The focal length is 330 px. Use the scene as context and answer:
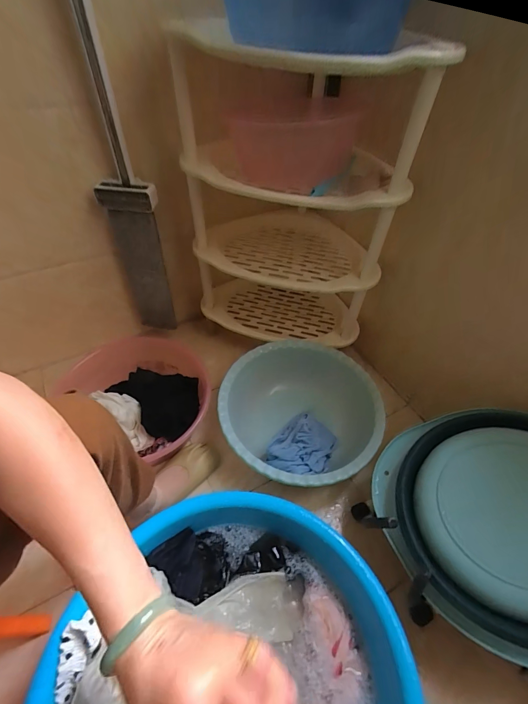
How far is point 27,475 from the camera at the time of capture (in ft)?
0.81

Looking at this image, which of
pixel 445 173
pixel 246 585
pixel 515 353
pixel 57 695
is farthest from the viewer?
pixel 515 353

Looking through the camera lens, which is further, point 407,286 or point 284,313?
point 284,313

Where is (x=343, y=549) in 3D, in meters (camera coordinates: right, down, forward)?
(0.131, 0.326, 0.525)

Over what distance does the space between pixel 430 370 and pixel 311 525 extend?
1.698 feet

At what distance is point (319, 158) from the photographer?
737 mm

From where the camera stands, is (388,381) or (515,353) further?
(388,381)

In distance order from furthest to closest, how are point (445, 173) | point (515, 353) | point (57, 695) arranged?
point (515, 353) → point (445, 173) → point (57, 695)

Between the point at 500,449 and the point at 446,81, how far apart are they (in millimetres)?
571

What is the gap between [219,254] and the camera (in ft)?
2.68

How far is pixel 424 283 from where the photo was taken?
2.613 ft

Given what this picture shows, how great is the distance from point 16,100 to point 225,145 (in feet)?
1.24

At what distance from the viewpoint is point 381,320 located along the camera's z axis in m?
0.92

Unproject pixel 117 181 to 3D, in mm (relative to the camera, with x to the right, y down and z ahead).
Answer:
(-296, -343, 675)

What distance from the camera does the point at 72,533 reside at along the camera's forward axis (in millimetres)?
252

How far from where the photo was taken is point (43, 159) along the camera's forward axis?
641 millimetres

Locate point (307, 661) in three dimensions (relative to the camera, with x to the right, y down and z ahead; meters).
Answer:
(0.066, 0.470, 0.478)

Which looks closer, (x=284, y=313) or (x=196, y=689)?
(x=196, y=689)

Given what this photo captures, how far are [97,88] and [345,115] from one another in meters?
0.44

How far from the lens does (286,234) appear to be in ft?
3.10

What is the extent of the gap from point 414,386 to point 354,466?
1.138 feet

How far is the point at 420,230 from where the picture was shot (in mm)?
727

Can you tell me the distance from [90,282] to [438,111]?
2.653 feet
